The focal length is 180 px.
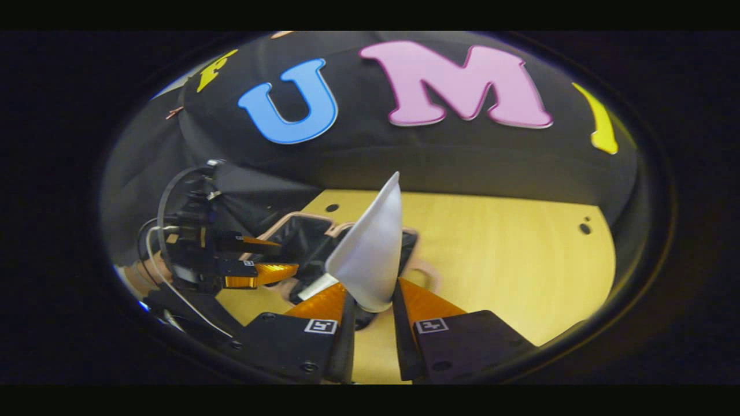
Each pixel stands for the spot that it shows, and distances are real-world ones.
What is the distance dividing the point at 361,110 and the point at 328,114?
3.39 inches

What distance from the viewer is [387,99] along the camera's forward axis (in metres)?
0.28

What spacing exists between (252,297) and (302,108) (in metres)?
0.64

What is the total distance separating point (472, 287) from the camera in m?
0.30

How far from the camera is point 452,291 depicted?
31.0cm

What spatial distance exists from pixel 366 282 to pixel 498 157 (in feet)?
1.50

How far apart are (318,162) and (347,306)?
54.0 centimetres

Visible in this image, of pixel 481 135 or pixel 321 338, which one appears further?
pixel 481 135

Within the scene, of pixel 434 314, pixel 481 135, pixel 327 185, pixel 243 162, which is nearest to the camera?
pixel 434 314

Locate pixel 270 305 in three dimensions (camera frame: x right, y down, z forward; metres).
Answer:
(-0.281, 0.269, 0.372)

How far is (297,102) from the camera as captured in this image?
304 mm

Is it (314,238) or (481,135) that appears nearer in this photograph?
(481,135)

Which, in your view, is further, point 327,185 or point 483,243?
point 327,185

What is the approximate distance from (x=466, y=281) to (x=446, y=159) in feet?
1.12

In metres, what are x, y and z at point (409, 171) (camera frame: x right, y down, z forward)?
(0.113, -0.165, 0.481)

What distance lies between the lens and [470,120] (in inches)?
10.12

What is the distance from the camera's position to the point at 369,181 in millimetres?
561

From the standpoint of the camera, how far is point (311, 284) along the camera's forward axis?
34.3 cm

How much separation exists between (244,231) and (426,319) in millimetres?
791

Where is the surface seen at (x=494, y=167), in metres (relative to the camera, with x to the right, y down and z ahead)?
(0.330, -0.164, 0.348)

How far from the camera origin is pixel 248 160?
16.84 inches

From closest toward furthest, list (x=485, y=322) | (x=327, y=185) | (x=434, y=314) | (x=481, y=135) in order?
(x=485, y=322) < (x=434, y=314) < (x=481, y=135) < (x=327, y=185)

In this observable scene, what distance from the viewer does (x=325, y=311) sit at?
0.09 metres
